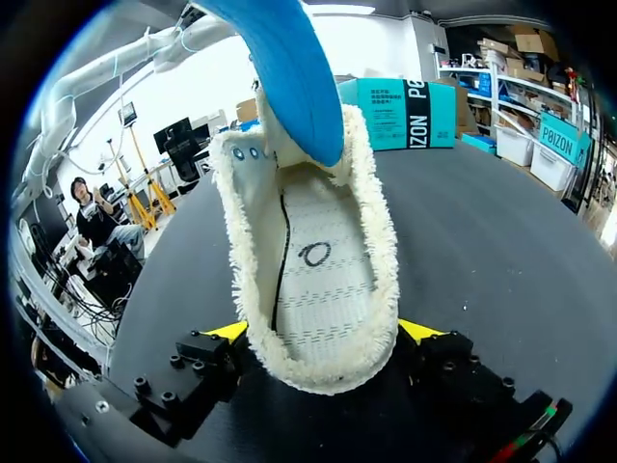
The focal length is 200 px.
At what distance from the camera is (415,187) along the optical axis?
0.225 meters

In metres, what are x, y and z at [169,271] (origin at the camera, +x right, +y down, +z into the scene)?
(-0.166, 0.028, 0.175)

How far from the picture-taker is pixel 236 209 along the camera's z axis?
0.087 meters

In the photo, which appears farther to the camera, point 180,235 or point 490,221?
point 180,235

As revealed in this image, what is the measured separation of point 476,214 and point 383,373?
18.9 centimetres

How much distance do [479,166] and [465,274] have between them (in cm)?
29.4

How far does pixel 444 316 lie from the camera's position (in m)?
0.104

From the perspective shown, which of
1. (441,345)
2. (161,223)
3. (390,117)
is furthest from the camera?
(161,223)

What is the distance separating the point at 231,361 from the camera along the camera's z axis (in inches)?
2.71

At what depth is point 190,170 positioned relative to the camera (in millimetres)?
1985

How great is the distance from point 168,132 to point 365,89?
111.30 inches

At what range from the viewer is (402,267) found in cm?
13.9

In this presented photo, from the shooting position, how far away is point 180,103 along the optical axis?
2056mm

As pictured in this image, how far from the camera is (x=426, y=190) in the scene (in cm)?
21.7

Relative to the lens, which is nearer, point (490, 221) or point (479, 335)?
point (479, 335)

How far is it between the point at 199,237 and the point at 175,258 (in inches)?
1.52

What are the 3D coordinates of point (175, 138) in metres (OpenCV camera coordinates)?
(-1.849, -1.360, 1.813)

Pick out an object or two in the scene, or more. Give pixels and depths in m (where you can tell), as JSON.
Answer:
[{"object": "shoe", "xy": [318, 280], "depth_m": 0.123}, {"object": "insole", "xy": [290, 78]}]
